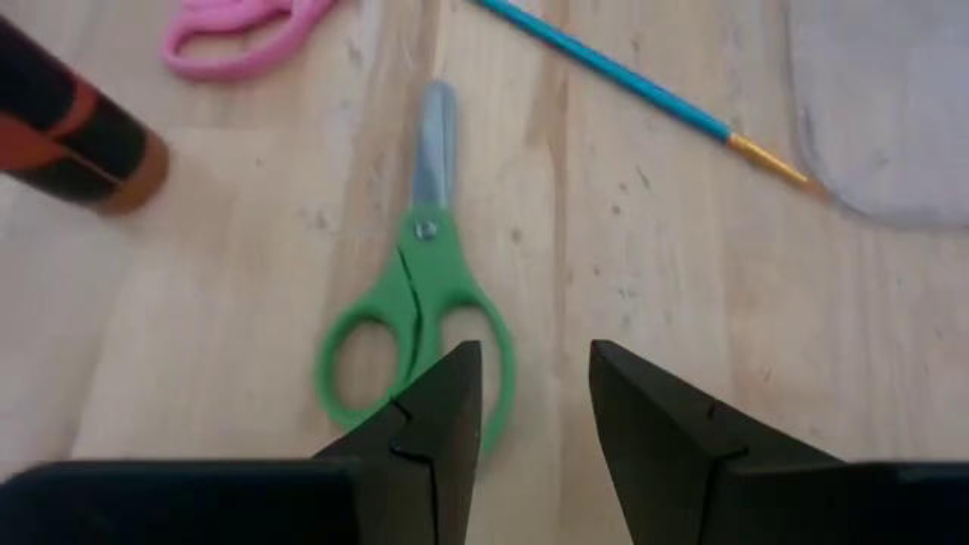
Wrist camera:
Operator: Along the horizontal axis, is the brush at <639, 88> left of the end effector?
Robot: No
Operator: Does shifting the gripper rightward move it toward the green scissors at <415, 315>?
Robot: No
Operator: What's the vertical direction in the image for the gripper to approach the brush at <639, 88>?
Robot: Up
Operator: Which way, up or down in the image, would the brush at <639, 88> have to slide to end up at the green scissors at <415, 315>?
Robot: Down
